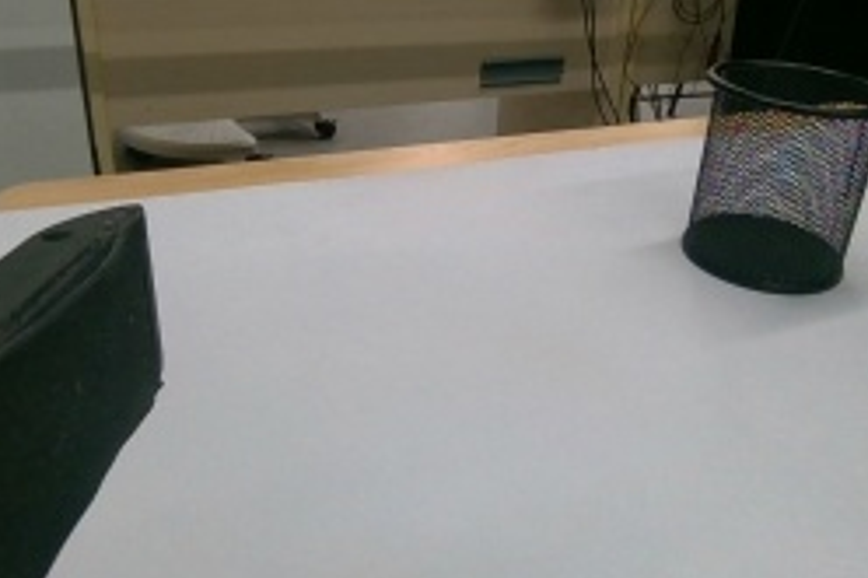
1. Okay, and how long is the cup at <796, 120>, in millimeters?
Around 124 mm
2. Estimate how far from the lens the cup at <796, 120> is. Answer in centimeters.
Around 34.6 cm
